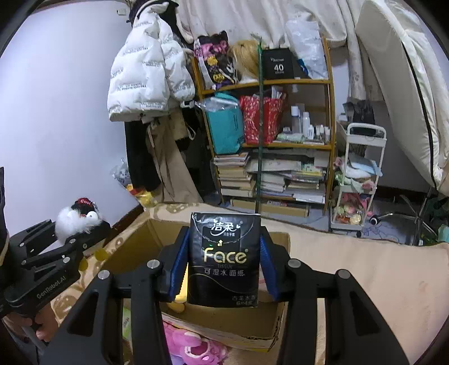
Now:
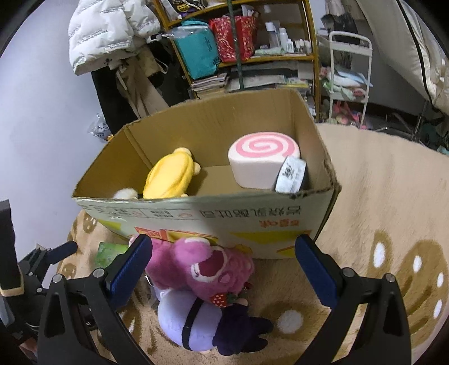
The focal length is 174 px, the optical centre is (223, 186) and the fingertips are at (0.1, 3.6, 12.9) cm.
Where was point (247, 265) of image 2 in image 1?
[222, 353]
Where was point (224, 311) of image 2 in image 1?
out of view
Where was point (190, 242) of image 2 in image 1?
[188, 335]
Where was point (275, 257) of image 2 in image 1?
[244, 350]
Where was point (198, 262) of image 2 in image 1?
[191, 346]
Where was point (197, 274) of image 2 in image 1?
[188, 351]
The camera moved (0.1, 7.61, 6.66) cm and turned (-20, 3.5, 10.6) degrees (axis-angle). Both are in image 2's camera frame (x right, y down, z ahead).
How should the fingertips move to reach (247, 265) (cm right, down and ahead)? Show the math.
In image 1: (222, 353)
Lens distortion: too large to triangulate
Depth: about 13.1 cm
Right of the camera: about 1.9 cm
Down from the camera: about 6.5 cm
Offset = (right, down, depth) - fingertips = (1.9, 6.5, 13.1) - (0.1, 3.6, 12.9) = (1.8, 2.9, 0.2) cm
Is that point where the fingertips would close? no
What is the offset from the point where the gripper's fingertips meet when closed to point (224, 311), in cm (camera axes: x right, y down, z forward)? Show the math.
In image 1: out of view, so can't triangulate
Depth: about 12.0 cm
Right of the camera: about 0.1 cm
Down from the camera: about 10.6 cm
Offset = (right, down, depth) - fingertips = (0.1, 10.6, 12.0) - (0.1, 3.6, 12.9) = (0.0, 7.0, -0.9) cm
Is that point where the fingertips would close? no
